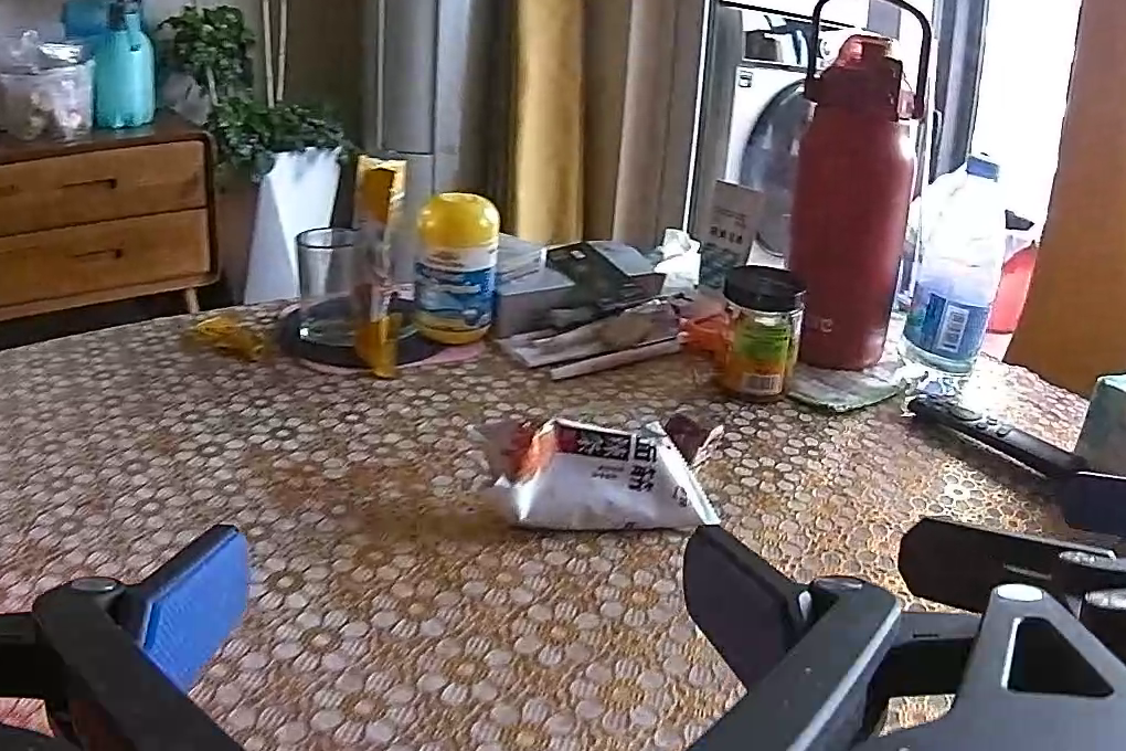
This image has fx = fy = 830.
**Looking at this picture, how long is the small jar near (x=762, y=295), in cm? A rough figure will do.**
9cm.

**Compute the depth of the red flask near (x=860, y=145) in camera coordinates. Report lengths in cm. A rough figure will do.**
56cm.

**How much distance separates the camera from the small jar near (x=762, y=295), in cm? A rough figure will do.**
54cm.

